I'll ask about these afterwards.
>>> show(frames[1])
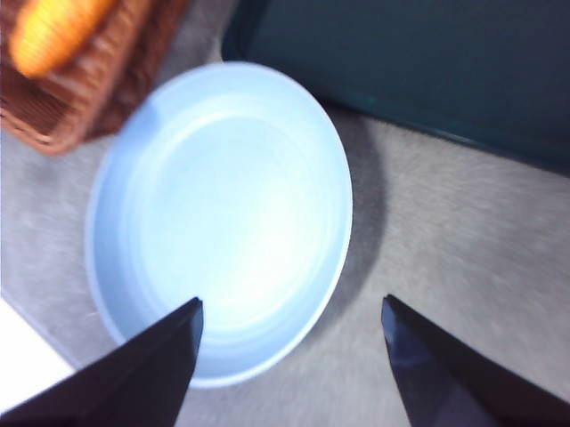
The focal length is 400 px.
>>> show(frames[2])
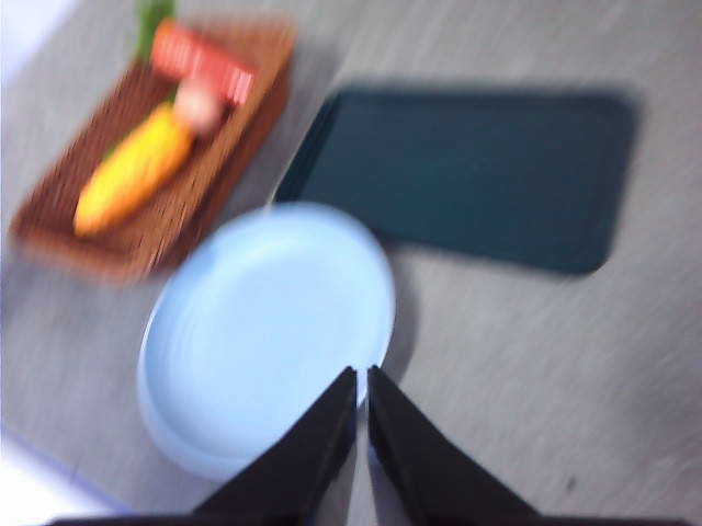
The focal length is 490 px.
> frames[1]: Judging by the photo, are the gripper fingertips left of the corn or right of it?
right
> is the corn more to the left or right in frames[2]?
left
